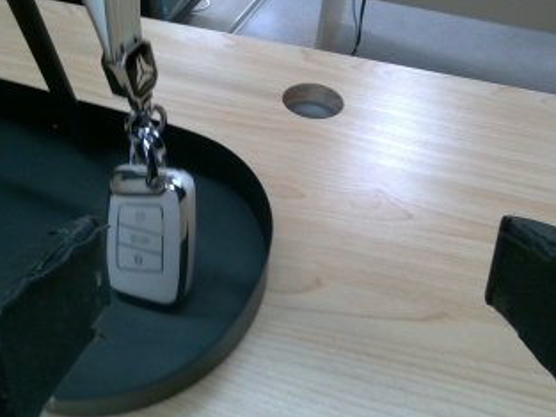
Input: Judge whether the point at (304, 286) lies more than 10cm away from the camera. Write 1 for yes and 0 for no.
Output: 1
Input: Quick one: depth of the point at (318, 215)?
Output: Roughly 23.4cm from the viewpoint.
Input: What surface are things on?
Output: A light wood-grain tabletop.
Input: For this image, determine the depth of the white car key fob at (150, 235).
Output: It's about 15.9cm away.
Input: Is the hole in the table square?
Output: No, the hole in the table is round.
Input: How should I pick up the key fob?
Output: Grip its sides gently, avoiding the buttons.
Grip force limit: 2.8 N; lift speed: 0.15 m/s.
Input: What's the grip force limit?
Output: 2.8 N
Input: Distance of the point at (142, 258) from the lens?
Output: 16.5cm from the camera.
